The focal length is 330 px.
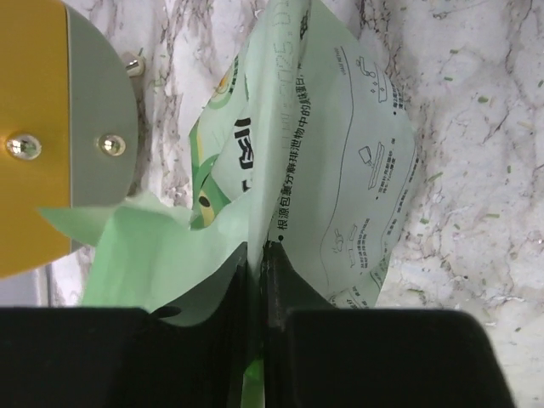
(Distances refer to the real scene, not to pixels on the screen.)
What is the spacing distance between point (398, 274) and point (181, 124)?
0.26 m

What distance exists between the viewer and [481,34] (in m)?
0.23

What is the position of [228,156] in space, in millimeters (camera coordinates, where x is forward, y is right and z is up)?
(182, -26, 28)

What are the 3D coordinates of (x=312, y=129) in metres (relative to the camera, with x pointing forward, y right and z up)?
(0.149, 0.017, 0.035)

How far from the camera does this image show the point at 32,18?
0.790 ft

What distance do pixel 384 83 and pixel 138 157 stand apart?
11.97 inches

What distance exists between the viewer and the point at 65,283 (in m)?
0.50

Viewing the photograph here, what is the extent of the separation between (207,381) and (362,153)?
0.438 feet

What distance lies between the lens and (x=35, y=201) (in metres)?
0.28

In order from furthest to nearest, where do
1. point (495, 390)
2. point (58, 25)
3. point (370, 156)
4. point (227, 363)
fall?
point (58, 25), point (370, 156), point (227, 363), point (495, 390)

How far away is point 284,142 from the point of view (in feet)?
0.41

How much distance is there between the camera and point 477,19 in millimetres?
228

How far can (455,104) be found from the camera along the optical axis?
0.24 metres

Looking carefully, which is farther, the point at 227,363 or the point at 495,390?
the point at 227,363

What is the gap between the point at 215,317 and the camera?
0.07m

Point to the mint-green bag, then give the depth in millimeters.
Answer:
(340, 153), 159 millimeters

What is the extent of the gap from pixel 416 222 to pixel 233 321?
0.743 feet
